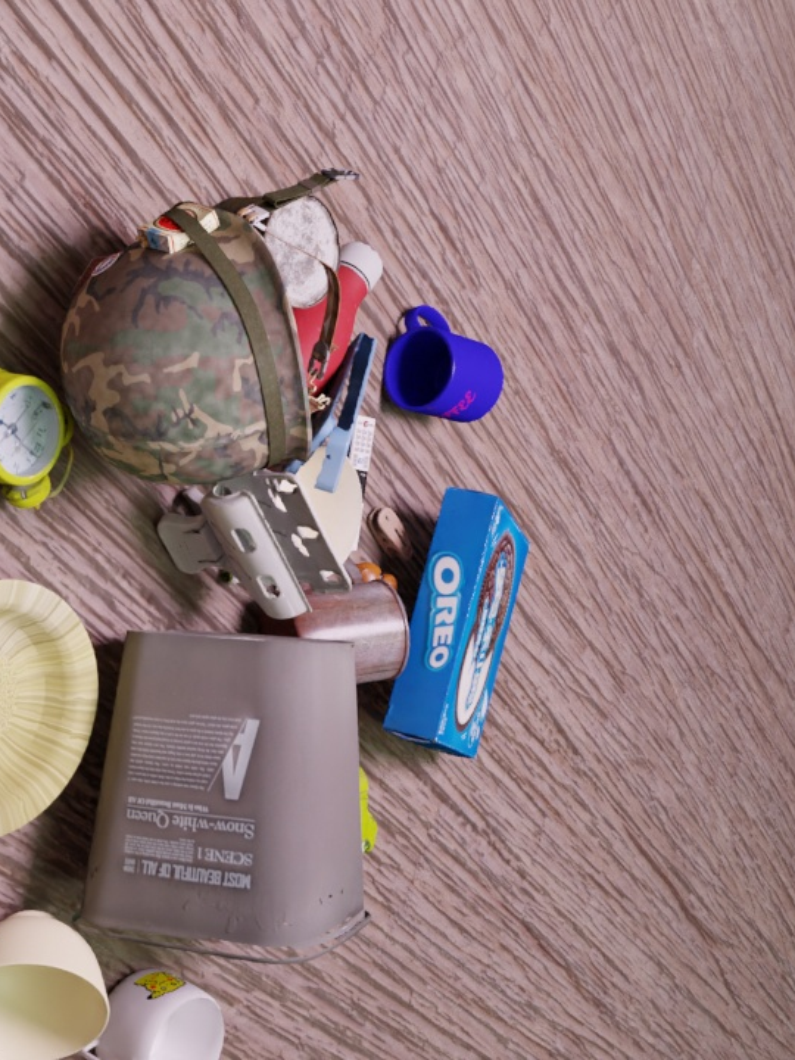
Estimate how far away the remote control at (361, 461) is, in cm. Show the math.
Edge pixels: (373, 417), (363, 497)
Physical size across the line of sight ≈ 7.4 cm
Size in pixels = sqrt((373 - 363)^2 + (497 - 417)^2) = 81 px
Focal length ≈ 1350 px
Distance = focal length * physical size / size in pixels = 1350 * 7.4 / 81 = 123.3 cm
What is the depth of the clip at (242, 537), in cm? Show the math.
Edge pixels: (214, 484), (290, 619)
Physical size across the line of sight ≈ 12.1 cm
Size in pixels = sqrt((290 - 214)^2 + (619 - 484)^2) = 155 px
Distance = focal length * physical size / size in pixels = 1350 * 12.1 / 155 = 105.4 cm
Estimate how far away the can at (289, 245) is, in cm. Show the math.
Edge pixels: (252, 205), (308, 307)
Physical size across the line of sight ≈ 9.4 cm
Size in pixels = sqrt((308 - 252)^2 + (307 - 205)^2) = 116 px
Distance = focal length * physical size / size in pixels = 1350 * 9.4 / 116 = 109.4 cm
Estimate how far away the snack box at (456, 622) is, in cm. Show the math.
Edge pixels: (490, 494), (425, 745)
Physical size across the line of sight ≈ 25.3 cm
Size in pixels = sqrt((490 - 425)^2 + (745 - 494)^2) = 259 px
Distance = focal length * physical size / size in pixels = 1350 * 25.3 / 259 = 131.9 cm
